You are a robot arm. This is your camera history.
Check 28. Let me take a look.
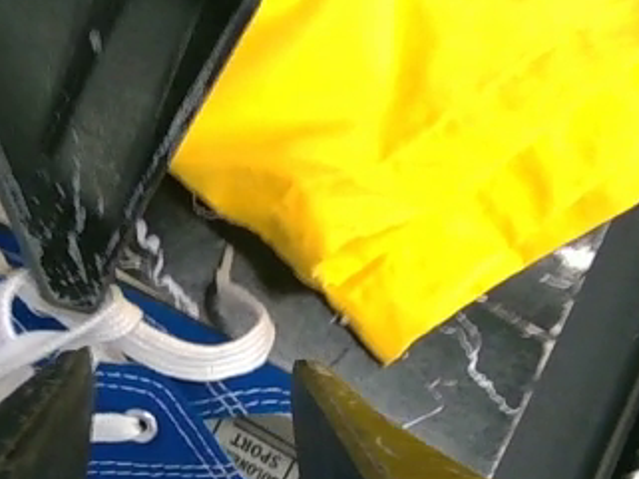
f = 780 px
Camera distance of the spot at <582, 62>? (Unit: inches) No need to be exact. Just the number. 10
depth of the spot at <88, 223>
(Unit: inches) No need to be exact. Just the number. 6
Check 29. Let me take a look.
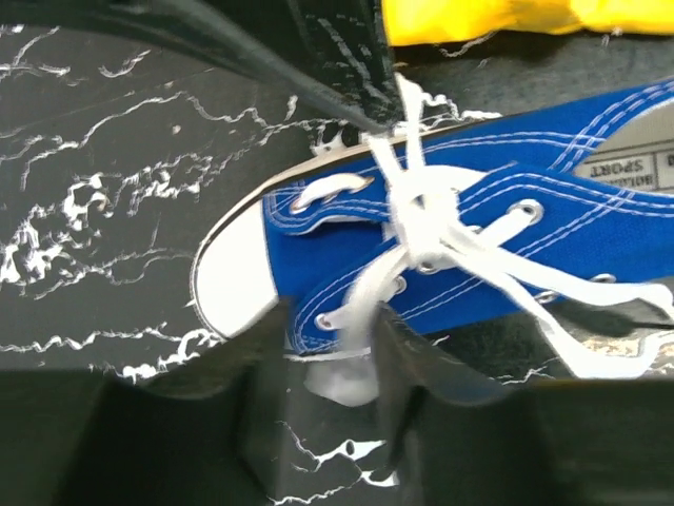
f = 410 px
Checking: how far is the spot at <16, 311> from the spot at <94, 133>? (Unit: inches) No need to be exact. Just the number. 6
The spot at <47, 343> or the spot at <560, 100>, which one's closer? spot at <560, 100>
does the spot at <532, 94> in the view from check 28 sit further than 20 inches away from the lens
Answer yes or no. No
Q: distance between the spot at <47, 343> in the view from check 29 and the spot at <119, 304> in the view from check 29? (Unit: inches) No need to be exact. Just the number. 3
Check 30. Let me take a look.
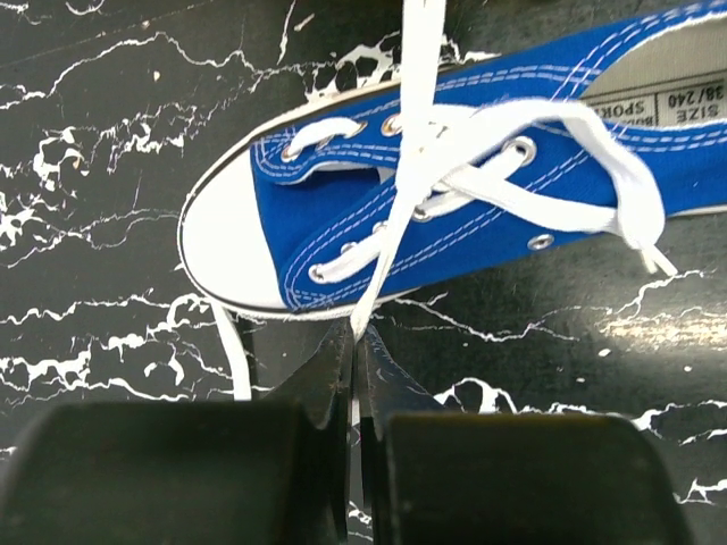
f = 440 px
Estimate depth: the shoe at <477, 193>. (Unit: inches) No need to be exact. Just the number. 5
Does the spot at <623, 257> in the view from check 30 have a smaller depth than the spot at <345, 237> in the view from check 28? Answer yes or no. Yes
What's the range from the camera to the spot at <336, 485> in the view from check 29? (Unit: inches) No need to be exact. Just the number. 9
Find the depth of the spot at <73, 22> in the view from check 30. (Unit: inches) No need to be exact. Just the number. 10
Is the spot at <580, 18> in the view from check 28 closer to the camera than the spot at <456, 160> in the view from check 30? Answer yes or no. No
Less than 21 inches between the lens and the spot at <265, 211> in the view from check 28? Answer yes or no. Yes
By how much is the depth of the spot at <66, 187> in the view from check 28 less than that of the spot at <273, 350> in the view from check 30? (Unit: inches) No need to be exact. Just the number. 3
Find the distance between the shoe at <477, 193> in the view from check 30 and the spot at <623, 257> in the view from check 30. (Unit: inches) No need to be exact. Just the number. 3
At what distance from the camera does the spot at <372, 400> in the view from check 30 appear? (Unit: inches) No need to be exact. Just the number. 3
